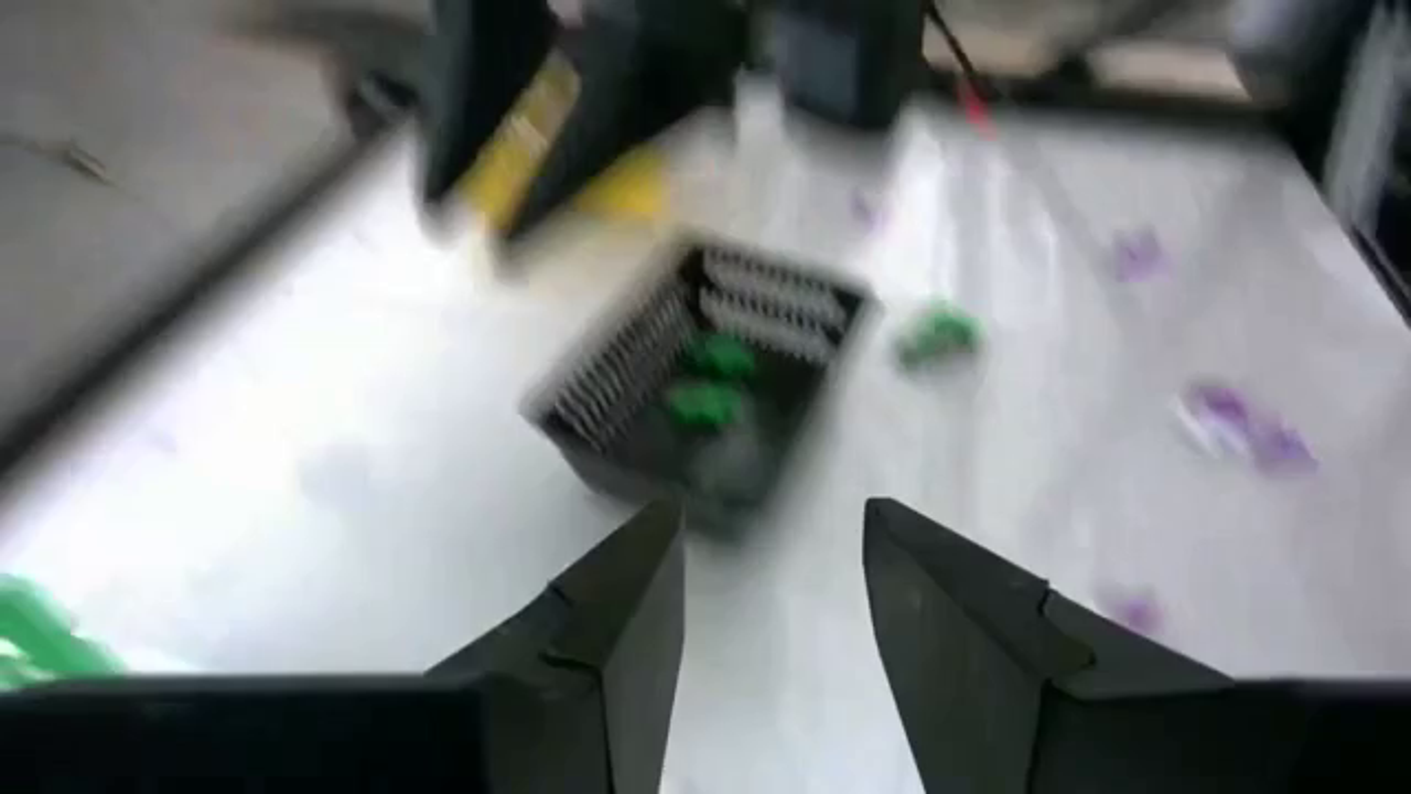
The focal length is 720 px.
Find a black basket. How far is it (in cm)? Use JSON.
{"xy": [757, 298], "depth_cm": 39.4}
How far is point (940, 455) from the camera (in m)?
0.364
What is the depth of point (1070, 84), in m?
0.597
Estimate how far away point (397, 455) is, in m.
0.360
